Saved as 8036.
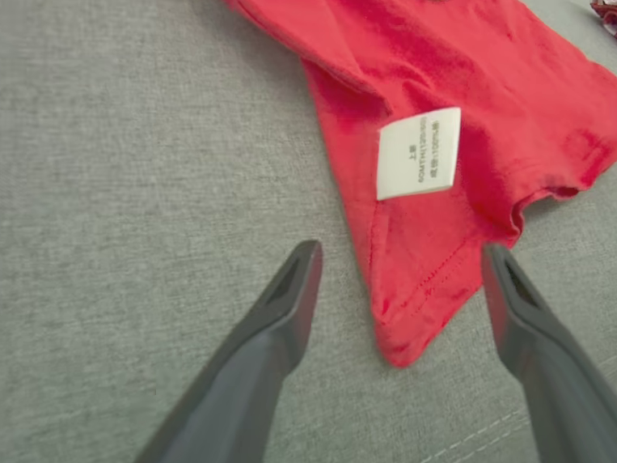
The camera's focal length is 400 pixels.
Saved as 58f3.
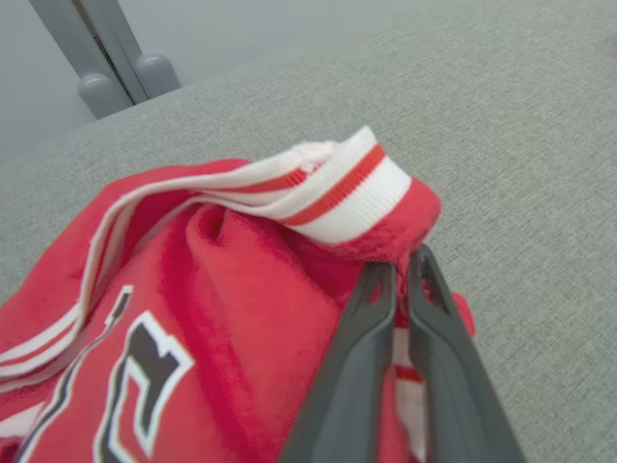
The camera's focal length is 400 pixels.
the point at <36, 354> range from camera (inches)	5.9
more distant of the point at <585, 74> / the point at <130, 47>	point at <130, 47>
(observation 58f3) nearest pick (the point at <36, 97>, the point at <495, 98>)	point at <495, 98>
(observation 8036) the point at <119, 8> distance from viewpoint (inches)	6.9
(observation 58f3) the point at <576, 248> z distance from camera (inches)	6.8
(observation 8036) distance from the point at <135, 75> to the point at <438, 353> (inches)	5.9
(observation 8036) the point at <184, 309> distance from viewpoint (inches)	4.9
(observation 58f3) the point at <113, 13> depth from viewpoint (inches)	19.0
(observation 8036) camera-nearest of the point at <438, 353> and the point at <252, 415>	point at <252, 415>
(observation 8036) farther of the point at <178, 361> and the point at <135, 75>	point at <135, 75>
